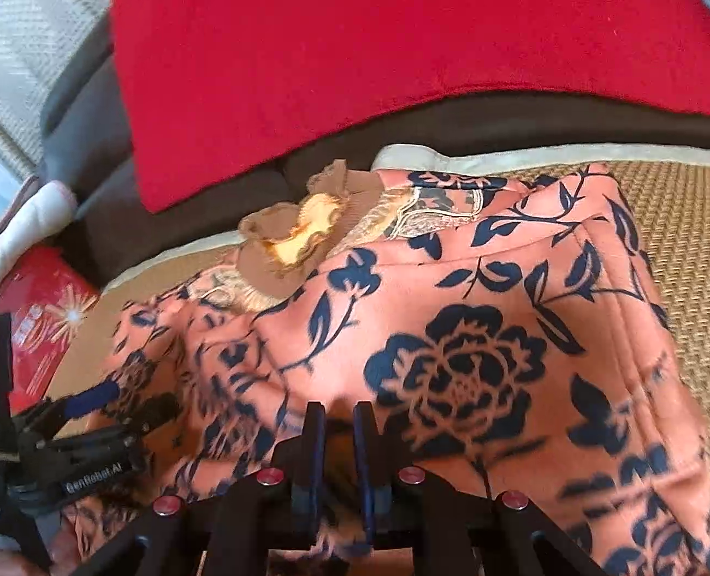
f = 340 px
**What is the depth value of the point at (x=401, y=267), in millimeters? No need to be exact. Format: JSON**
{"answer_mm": 158}

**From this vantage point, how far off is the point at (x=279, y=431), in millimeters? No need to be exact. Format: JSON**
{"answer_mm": 130}

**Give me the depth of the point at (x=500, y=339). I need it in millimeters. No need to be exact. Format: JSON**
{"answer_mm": 121}

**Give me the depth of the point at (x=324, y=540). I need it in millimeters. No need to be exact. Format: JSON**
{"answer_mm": 93}

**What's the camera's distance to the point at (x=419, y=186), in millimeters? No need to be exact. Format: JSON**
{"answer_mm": 210}

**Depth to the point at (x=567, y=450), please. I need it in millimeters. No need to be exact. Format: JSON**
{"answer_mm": 82}

